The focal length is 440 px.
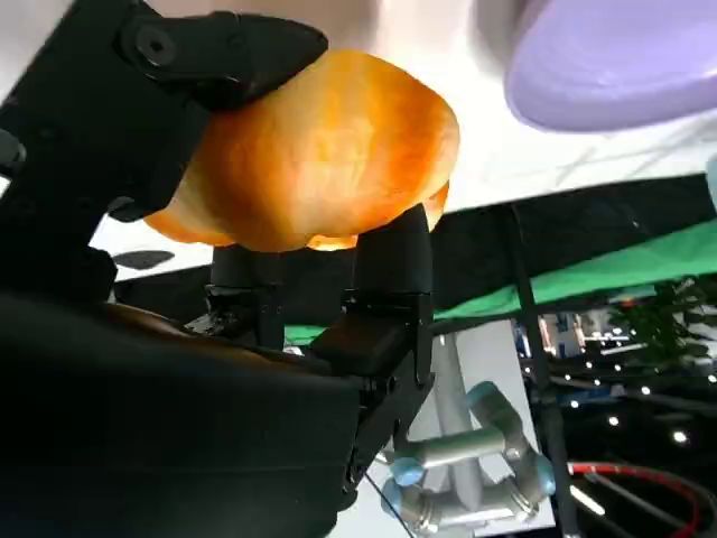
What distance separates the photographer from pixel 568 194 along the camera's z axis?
767 mm

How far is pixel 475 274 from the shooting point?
76.4 centimetres

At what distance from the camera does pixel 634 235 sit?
756 millimetres

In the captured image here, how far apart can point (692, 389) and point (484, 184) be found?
5.01m

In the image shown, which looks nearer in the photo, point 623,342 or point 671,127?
point 671,127

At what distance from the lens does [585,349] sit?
4.47 metres

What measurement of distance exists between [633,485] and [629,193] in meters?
4.66

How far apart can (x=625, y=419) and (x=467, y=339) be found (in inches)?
139.61

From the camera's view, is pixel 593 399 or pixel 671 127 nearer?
pixel 671 127

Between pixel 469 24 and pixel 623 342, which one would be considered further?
pixel 623 342

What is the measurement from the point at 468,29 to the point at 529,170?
22.7cm

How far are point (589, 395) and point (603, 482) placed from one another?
86.8cm

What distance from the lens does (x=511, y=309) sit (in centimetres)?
83.1

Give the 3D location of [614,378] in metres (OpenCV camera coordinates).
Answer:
(2.570, 1.065, 4.382)

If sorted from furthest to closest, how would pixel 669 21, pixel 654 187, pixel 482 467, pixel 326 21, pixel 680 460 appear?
pixel 680 460 → pixel 482 467 → pixel 654 187 → pixel 669 21 → pixel 326 21

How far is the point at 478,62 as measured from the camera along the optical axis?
0.20 m

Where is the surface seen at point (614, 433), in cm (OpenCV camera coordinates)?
(257.3, 162.0, 438.0)

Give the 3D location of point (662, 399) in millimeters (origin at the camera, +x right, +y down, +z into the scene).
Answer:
(2969, 1244, 4249)

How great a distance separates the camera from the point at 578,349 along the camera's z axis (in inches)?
176.56

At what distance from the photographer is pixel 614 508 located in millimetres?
4140

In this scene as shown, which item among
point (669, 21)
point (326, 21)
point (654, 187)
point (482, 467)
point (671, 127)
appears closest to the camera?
point (326, 21)

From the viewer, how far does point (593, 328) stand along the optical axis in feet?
14.62

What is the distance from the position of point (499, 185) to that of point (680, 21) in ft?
0.70
